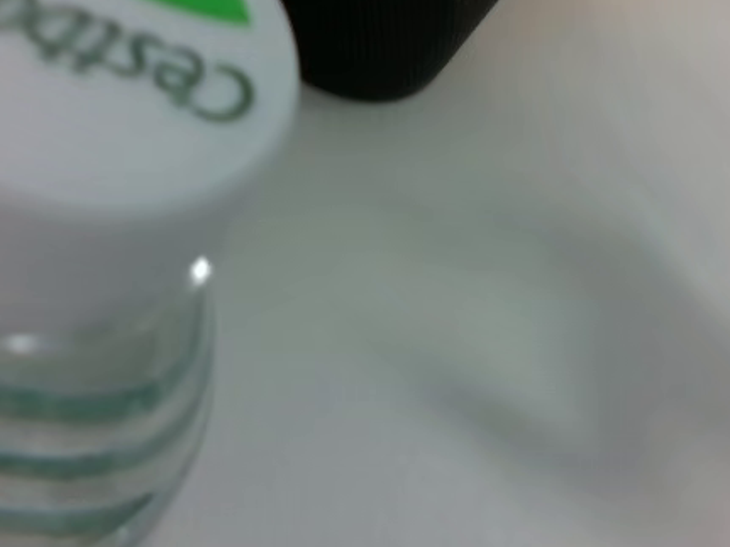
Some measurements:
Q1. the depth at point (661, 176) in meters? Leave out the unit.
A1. 0.366

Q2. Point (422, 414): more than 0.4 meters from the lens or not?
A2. no

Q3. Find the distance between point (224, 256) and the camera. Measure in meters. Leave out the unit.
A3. 0.274

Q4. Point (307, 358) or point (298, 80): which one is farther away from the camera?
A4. point (298, 80)

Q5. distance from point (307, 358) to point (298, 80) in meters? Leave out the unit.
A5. 0.094

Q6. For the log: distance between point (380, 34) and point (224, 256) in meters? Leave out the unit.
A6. 0.082

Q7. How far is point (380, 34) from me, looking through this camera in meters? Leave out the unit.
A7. 0.300

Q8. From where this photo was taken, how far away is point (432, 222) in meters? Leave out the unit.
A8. 0.311

